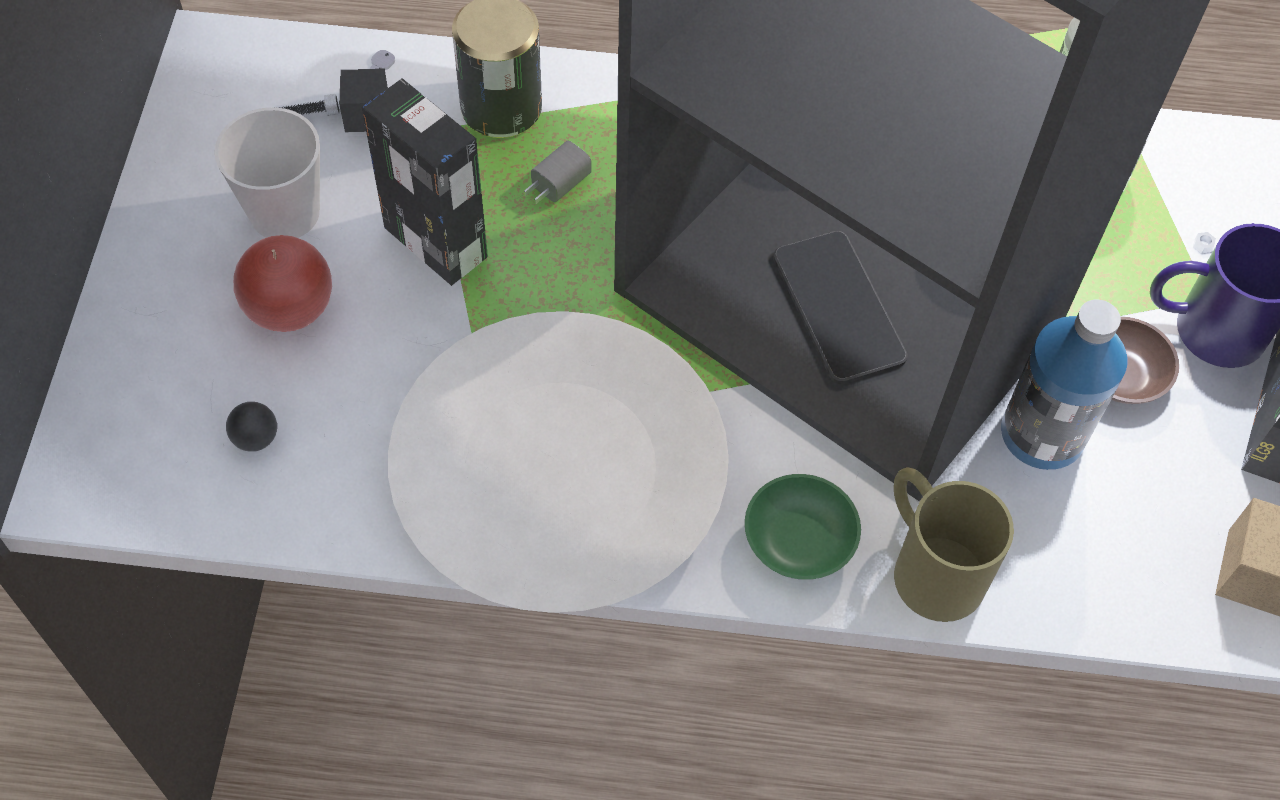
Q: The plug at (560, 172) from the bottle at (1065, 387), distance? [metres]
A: ~0.47 metres
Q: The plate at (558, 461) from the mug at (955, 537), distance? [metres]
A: ~0.32 metres
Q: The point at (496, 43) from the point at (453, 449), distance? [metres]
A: ~0.35 metres
